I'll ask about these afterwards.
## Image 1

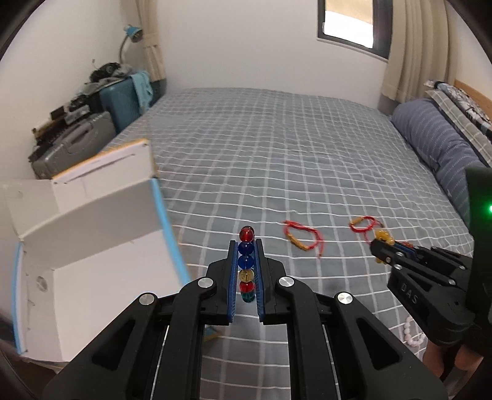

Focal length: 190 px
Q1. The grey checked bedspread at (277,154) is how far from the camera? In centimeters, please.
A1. about 56.5 cm

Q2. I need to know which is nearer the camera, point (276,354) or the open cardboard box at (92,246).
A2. point (276,354)

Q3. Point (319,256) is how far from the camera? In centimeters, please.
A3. about 30.1 cm

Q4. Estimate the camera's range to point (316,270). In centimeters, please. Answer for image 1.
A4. about 28.4 cm

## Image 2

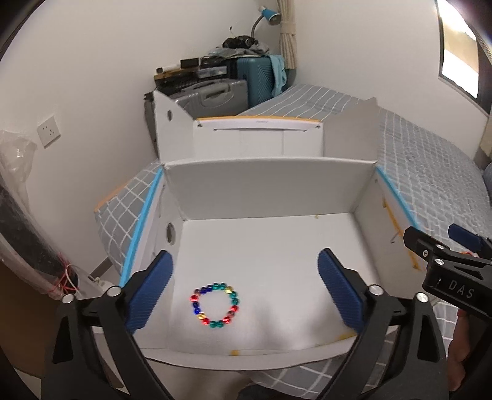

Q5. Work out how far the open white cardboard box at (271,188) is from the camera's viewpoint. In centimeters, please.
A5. about 27.8 cm

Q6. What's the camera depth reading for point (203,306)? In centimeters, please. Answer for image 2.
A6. about 21.9 cm

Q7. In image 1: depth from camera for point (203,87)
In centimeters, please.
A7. about 101.3 cm

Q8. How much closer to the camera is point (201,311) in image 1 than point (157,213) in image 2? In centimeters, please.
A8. 15.0 cm

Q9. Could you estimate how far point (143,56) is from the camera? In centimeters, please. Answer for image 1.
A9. about 76.2 cm

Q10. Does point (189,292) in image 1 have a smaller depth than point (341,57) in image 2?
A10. yes

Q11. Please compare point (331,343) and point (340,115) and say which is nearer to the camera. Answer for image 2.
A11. point (331,343)

